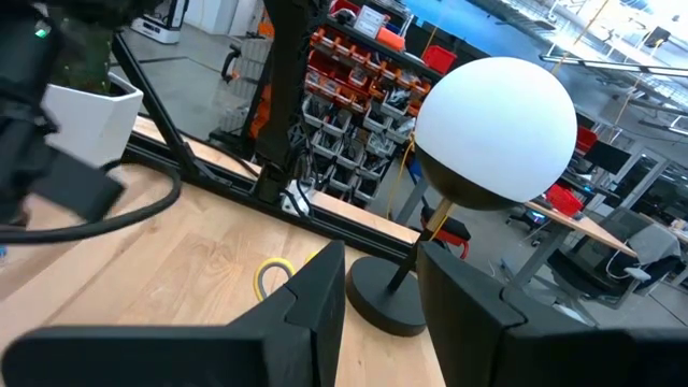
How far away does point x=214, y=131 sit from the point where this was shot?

Approximately 2.73 m.

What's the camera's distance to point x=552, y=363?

Approximately 0.05 m.

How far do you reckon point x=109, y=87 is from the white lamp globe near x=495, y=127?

Best guess: 0.52 m.

